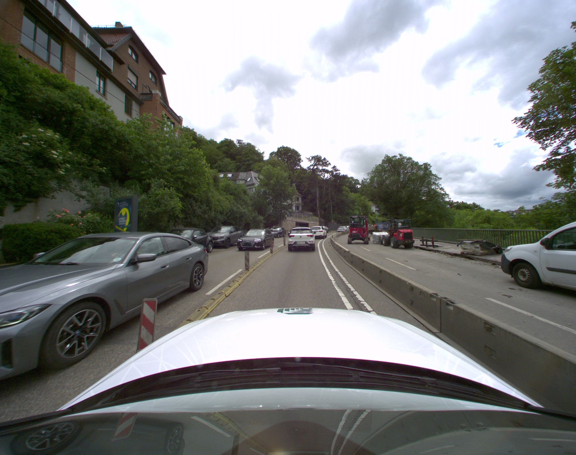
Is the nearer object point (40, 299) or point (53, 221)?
point (40, 299)

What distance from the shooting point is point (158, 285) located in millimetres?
3915

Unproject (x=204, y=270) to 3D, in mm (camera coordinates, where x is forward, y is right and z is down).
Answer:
(5723, -2335, 1169)

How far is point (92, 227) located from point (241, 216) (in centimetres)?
1529

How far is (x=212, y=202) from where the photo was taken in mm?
18639

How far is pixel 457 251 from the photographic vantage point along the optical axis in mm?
11462

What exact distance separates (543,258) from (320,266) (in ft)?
19.3

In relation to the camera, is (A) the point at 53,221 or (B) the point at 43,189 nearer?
(A) the point at 53,221

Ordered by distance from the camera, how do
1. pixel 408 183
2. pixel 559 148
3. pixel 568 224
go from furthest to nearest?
pixel 408 183 → pixel 559 148 → pixel 568 224

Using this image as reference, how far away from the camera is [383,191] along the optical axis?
38025mm

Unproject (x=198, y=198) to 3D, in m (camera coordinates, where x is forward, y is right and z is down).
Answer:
(17.45, -7.56, -2.21)

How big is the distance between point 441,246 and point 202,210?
17300mm

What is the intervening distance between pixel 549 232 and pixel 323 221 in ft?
202

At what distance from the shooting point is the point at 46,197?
9.79m

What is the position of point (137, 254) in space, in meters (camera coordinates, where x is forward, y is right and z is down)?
(4.19, -3.00, 0.55)

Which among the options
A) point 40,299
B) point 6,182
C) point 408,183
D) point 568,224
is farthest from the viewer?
point 408,183

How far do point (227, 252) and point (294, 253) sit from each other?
425 cm

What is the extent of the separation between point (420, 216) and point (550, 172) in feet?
89.0

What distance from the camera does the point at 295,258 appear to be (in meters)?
10.7

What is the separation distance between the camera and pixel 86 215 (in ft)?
34.6

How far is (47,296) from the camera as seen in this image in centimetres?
249

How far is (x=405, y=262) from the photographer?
9.04 meters

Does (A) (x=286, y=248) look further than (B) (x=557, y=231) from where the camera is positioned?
Yes
